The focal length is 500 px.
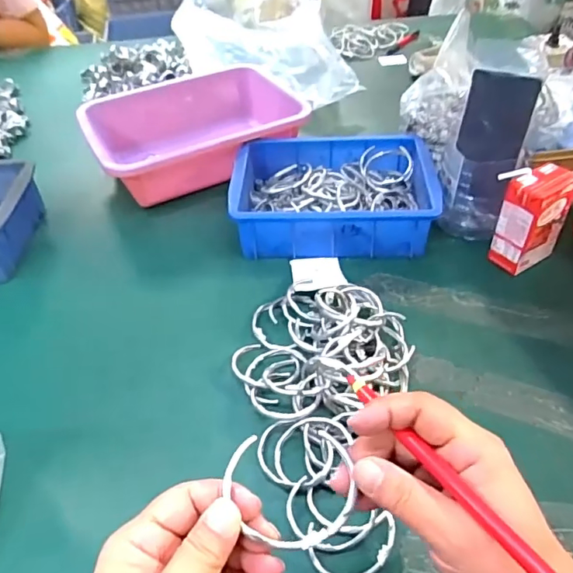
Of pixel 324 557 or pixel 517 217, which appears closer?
pixel 324 557

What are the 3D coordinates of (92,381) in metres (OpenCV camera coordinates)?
(-0.182, 0.089, 0.468)

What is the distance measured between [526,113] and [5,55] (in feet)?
3.642

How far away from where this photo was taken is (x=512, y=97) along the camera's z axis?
550mm

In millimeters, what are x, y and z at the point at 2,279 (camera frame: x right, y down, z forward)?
(-337, -8, 595)

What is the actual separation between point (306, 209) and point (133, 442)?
321 millimetres

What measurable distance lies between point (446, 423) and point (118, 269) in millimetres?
483

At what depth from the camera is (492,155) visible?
57.7cm

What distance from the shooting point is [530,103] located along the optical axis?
538 mm

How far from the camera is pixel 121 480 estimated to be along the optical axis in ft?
1.410

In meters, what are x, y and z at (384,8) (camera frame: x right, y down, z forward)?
(0.496, -1.402, 2.527)

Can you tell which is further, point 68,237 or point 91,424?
point 68,237

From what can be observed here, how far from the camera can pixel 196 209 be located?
0.707m

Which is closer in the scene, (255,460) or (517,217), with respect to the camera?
(255,460)

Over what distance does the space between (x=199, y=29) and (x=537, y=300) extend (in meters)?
0.800

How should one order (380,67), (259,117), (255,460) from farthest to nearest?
(380,67) > (259,117) > (255,460)

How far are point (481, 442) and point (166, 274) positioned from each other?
18.17 inches

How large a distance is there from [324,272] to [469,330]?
0.550 ft

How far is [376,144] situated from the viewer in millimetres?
669

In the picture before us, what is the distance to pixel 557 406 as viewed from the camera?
17.70 inches

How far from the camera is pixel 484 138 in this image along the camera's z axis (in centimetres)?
57.9

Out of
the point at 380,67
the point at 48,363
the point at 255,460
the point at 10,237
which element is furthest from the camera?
the point at 380,67

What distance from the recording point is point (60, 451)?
42.7 cm
